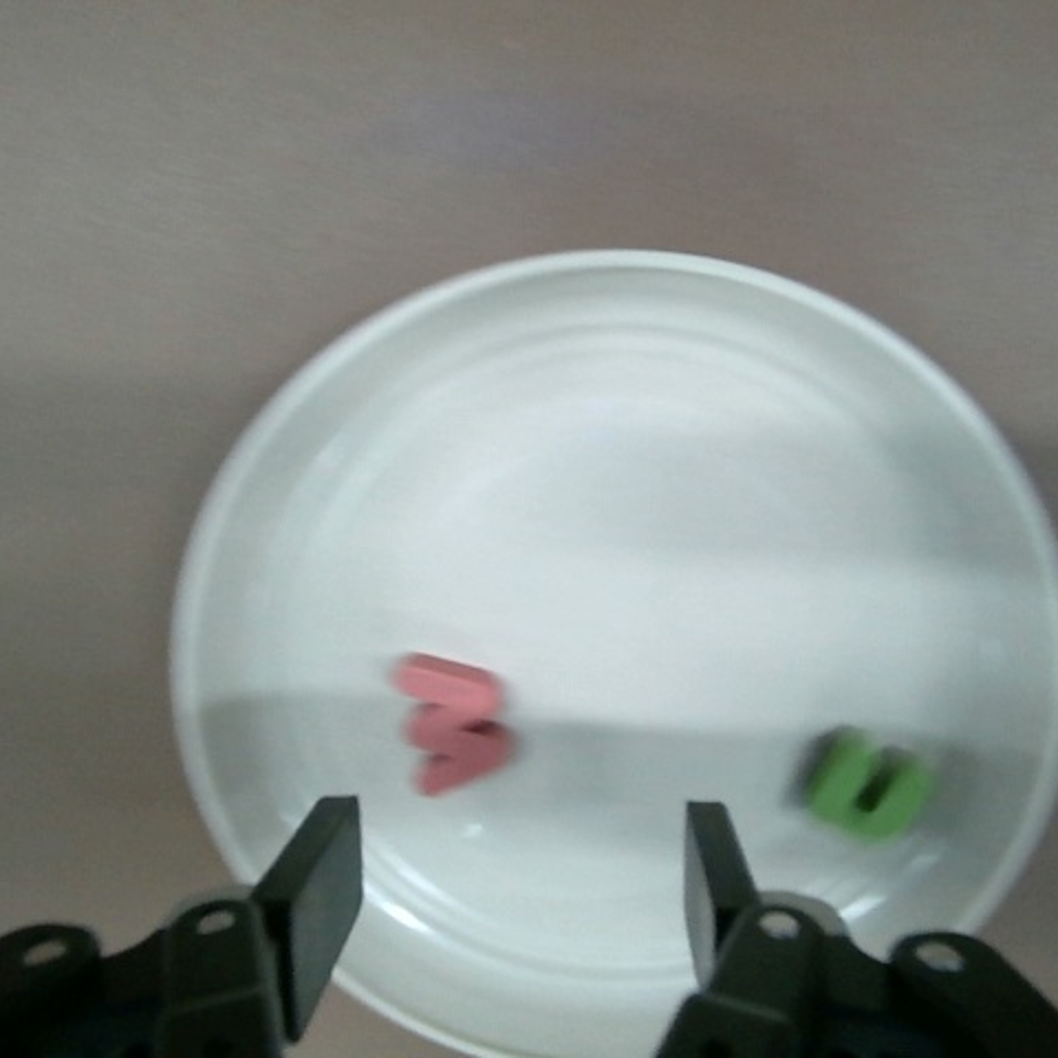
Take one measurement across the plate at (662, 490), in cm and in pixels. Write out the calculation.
Real size ≈ 19.6 cm
Edge pixels: (199, 800), (1028, 481)
Size in the image = √((1028 - 199)² + (800 - 481)²) = 888 px
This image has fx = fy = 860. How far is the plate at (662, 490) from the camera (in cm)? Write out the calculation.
Distance from the camera = focal length × real size / size in the image = 860 × 19.6 / 888 = 19.0 cm
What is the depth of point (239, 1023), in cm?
8.9
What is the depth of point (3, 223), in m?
0.194
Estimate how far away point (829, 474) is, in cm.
19.3
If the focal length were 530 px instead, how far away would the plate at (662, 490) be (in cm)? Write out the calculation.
Distance from the camera = focal length × real size / size in the image = 530 × 19.6 / 888 = 11.7 cm
